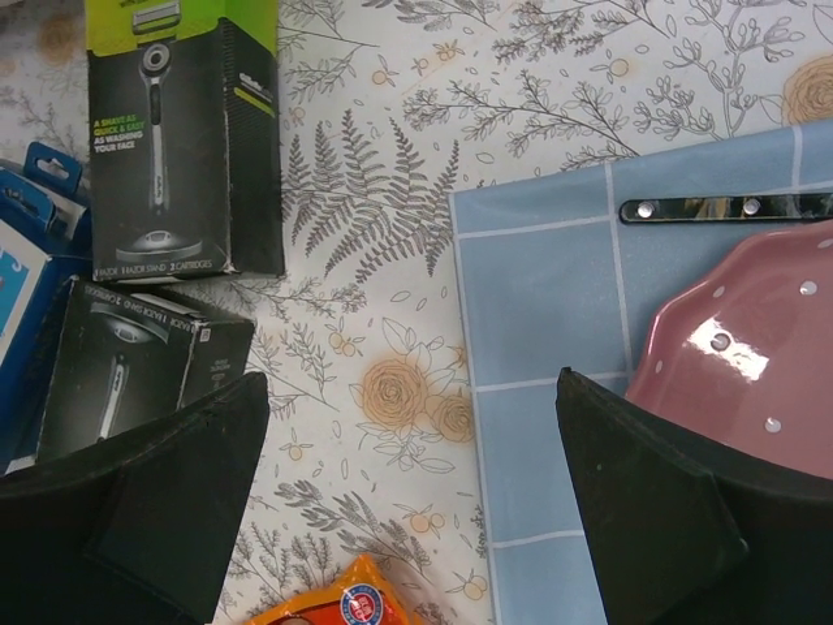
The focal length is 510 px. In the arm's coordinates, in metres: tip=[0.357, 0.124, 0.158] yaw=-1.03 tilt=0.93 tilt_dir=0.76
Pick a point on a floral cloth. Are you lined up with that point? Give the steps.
Floral cloth: pixel (414, 100)
Going straight down, the gripper lands at: (484, 361)
Error right in the picture ≈ -0.042 m
Error up in the picture ≈ 0.151 m
Picture right, in the arm's axes = (cos(yaw), sin(yaw)) = (cos(-1.03), sin(-1.03)) = (0.515, -0.857)
Picture up, in the arm's axes = (-sin(yaw), cos(yaw)) = (0.857, 0.515)
Move = error right * picture right + error up * picture up = -0.042 * (0.515, -0.857) + 0.151 * (0.857, 0.515) = (0.108, 0.114) m
New position = tip + move = (0.357, 0.124) + (0.108, 0.114) = (0.465, 0.238) m
Length of the move = sqrt(0.108^2 + 0.114^2) = 0.157 m
Lined up (within 0.02 m)? 0.157 >= 0.02, so no
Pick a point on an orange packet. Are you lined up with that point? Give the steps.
Orange packet: pixel (359, 598)
Going straight down, the gripper lands at: (484, 361)
Error right in the picture ≈ -0.071 m
Error up in the picture ≈ -0.135 m
Picture right, in the arm's axes = (cos(yaw), sin(yaw)) = (cos(-1.03), sin(-1.03)) = (0.515, -0.857)
Picture up, in the arm's axes = (-sin(yaw), cos(yaw)) = (0.857, 0.515)
Move = error right * picture right + error up * picture up = -0.071 * (0.515, -0.857) + (-0.135) * (0.857, 0.515) = (-0.152, -0.009) m
New position = tip + move = (0.357, 0.124) + (-0.152, -0.009) = (0.205, 0.115) m
Length of the move = sqrt((-0.152)^2 + (-0.009)^2) = 0.152 m
Lined up (within 0.02 m)? 0.152 >= 0.02, so no
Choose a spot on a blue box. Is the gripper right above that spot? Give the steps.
Blue box: pixel (44, 215)
Going straight down, the gripper lands at: (484, 361)
Error right in the picture ≈ -0.261 m
Error up in the picture ≈ 0.087 m
Picture right, in the arm's axes = (cos(yaw), sin(yaw)) = (cos(-1.03), sin(-1.03)) = (0.515, -0.857)
Picture up, in the arm's axes = (-sin(yaw), cos(yaw)) = (0.857, 0.515)
Move = error right * picture right + error up * picture up = -0.261 * (0.515, -0.857) + 0.087 * (0.857, 0.515) = (-0.060, 0.268) m
New position = tip + move = (0.357, 0.124) + (-0.060, 0.268) = (0.297, 0.392) m
Length of the move = sqrt((-0.060)^2 + 0.268^2) = 0.275 m
Lined up (within 0.02 m)? 0.275 >= 0.02, so no
